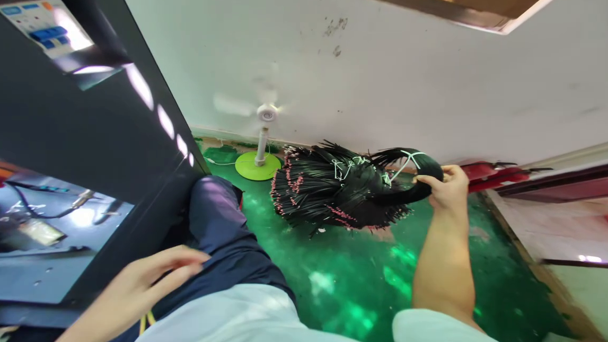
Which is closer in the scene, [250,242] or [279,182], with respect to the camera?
[250,242]

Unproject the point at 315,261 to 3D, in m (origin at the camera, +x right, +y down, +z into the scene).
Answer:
(0.059, 0.643, 0.918)

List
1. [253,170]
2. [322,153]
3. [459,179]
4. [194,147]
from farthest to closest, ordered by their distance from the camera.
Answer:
[253,170]
[322,153]
[194,147]
[459,179]

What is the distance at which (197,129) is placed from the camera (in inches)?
38.47

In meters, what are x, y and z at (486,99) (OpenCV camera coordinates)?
(0.860, -0.453, 0.906)

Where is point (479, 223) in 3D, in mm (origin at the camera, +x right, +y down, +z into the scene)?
(1445, 579, 1587)

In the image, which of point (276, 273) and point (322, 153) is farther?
point (322, 153)

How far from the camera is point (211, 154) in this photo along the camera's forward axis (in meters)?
1.120

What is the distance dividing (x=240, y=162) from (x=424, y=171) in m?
1.011

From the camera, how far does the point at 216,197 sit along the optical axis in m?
0.468

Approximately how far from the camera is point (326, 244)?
3.254ft

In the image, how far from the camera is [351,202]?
67.9 centimetres

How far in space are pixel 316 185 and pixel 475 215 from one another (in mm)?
1688

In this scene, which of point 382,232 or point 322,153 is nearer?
point 322,153

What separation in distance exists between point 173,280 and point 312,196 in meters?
0.600

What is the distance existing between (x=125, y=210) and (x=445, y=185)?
2.017 ft

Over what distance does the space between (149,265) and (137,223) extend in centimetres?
22.1

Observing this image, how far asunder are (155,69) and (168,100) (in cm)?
6.6

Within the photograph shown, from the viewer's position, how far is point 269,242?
890mm

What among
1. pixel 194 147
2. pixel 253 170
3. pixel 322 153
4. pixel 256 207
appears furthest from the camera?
pixel 253 170

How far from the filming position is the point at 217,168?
3.544 ft

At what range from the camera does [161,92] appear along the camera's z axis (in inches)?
10.71

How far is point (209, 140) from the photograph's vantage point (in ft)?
3.669
